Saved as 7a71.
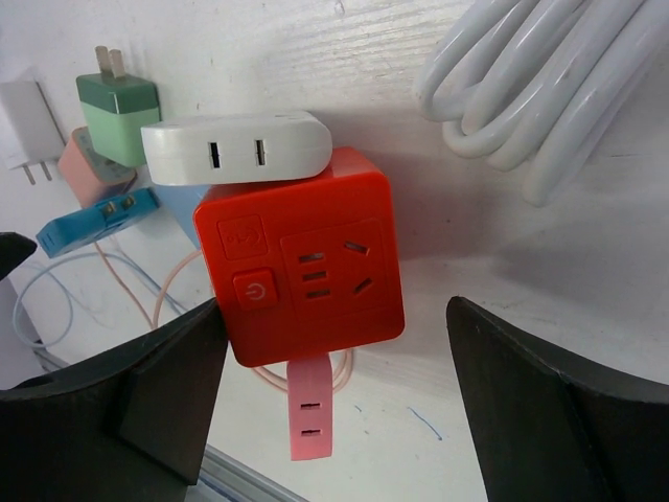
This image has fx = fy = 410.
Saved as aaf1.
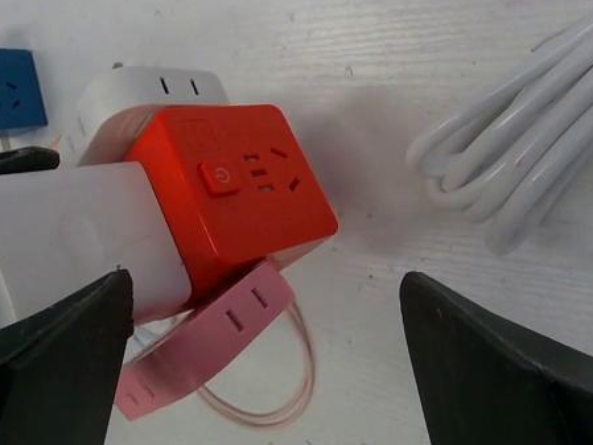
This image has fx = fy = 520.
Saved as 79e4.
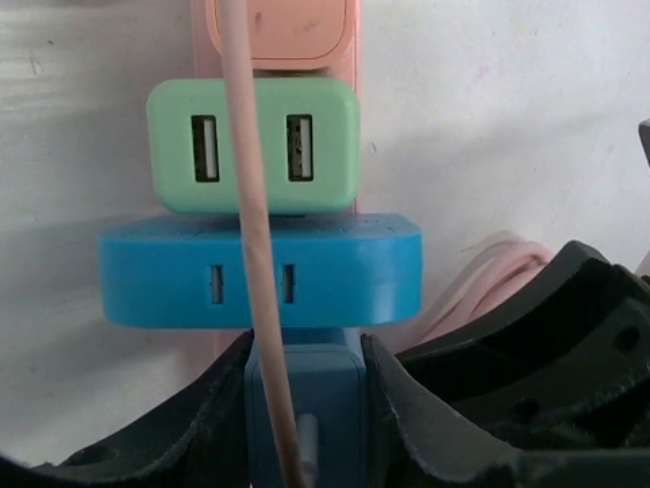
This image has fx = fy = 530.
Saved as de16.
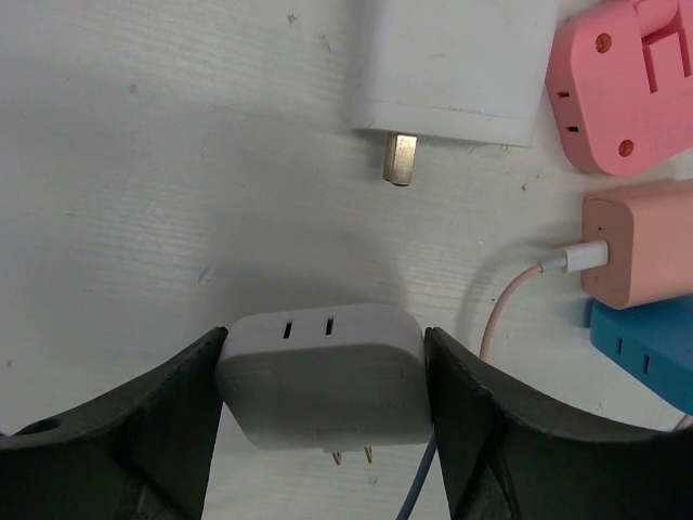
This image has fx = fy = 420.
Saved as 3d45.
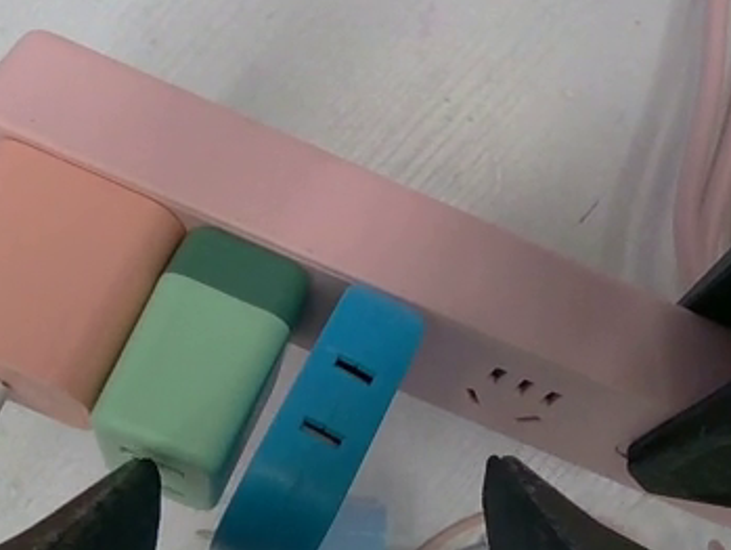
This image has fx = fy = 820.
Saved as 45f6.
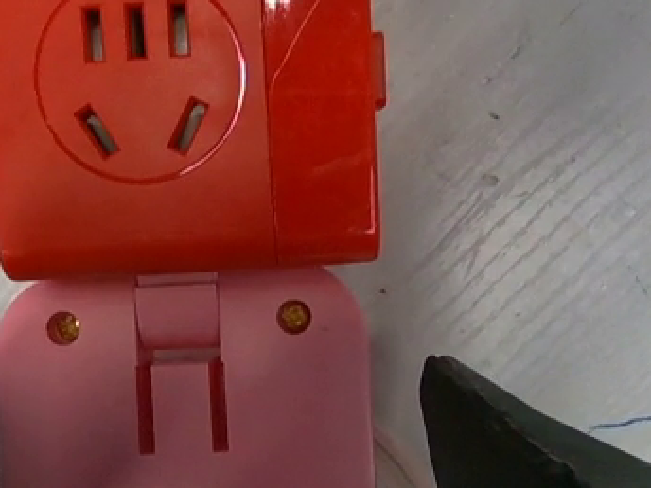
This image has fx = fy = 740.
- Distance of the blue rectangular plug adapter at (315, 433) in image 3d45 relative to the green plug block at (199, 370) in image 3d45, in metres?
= 0.026
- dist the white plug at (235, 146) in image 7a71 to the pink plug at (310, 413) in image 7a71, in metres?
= 0.100
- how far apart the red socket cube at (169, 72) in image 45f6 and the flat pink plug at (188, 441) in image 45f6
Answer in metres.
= 0.061
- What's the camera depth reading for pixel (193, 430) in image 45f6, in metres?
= 0.123
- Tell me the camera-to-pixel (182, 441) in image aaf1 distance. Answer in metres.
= 0.375
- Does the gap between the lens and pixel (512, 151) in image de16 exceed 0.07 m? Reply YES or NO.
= YES.
